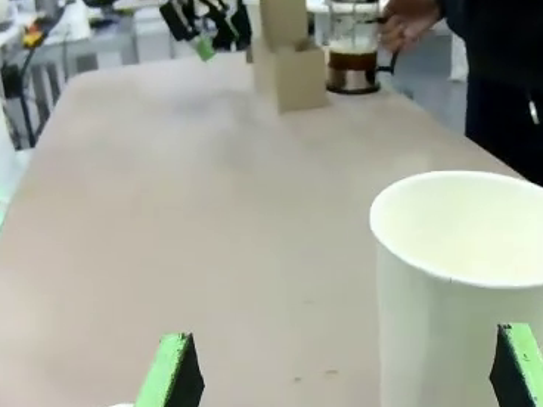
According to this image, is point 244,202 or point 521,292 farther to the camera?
point 244,202

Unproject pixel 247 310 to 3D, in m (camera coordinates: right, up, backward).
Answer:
(-0.020, -0.083, -0.412)

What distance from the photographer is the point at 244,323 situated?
396 mm

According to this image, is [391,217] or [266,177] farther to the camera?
[266,177]

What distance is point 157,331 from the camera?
1.296ft

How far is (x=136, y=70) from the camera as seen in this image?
1.115 meters

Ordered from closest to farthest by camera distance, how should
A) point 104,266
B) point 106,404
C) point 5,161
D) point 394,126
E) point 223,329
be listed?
point 106,404 → point 223,329 → point 104,266 → point 394,126 → point 5,161

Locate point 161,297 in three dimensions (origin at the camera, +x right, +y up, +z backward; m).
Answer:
(-0.091, -0.076, -0.432)

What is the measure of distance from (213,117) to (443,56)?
463.1 cm

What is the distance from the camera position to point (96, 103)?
92.1 cm

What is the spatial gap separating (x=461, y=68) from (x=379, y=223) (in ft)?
14.544

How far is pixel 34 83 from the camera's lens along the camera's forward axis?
2343 mm

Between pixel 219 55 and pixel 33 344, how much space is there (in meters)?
0.928

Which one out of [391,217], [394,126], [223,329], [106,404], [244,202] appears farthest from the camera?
[394,126]

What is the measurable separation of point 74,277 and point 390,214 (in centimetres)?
33.7

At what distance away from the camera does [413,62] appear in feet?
15.478

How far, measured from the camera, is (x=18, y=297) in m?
0.437

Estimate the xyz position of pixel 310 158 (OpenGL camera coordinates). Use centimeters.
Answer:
(4.8, 5.5, -66.0)

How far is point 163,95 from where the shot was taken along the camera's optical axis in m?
0.940

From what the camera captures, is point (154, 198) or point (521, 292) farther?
point (154, 198)

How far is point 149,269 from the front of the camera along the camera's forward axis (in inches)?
18.35

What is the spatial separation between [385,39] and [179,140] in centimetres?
41.3

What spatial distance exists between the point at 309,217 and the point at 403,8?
1.687 ft
